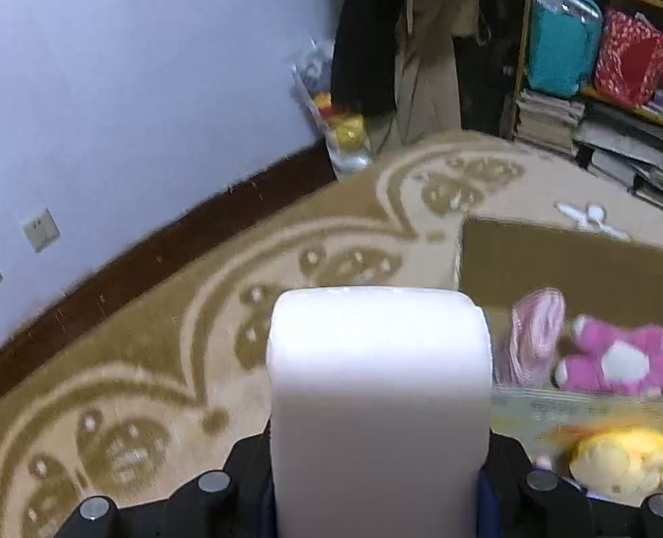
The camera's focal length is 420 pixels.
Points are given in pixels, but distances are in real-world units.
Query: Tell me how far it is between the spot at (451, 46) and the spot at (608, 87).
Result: 459 millimetres
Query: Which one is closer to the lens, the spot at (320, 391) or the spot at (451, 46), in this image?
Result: The spot at (320, 391)
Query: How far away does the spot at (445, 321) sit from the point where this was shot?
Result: 87 millimetres
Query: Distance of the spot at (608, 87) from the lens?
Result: 868 millimetres
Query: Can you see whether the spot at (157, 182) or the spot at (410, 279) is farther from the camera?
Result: The spot at (157, 182)
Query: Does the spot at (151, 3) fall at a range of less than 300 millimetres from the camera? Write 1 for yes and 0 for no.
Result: 0
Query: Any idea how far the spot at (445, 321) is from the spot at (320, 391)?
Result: 31 millimetres
